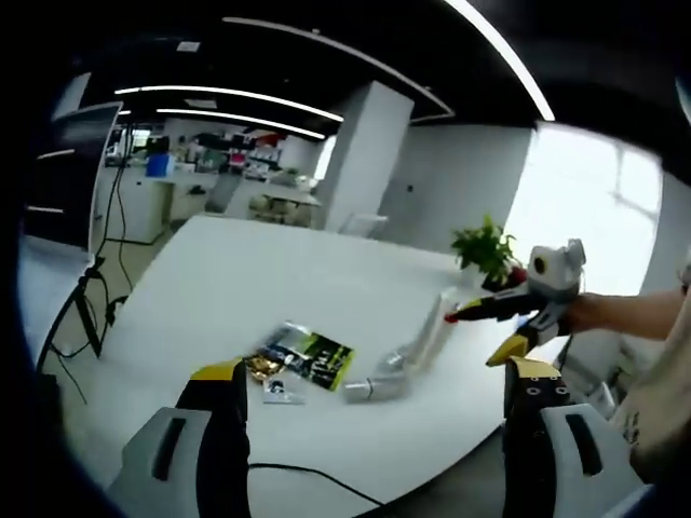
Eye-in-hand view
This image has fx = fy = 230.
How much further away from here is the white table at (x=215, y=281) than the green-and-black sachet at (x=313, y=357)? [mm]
About 98 millimeters
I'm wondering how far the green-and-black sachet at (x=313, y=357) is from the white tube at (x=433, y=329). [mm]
About 215 millimeters
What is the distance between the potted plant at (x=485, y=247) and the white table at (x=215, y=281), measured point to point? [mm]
About 1128 millimeters
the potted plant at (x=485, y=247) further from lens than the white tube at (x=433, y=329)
Yes
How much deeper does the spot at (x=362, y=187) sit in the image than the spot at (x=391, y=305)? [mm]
About 2195 millimeters
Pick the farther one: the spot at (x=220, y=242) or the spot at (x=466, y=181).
The spot at (x=466, y=181)
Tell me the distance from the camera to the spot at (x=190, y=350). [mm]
About 270 millimeters
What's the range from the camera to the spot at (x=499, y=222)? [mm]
About 2295 millimeters
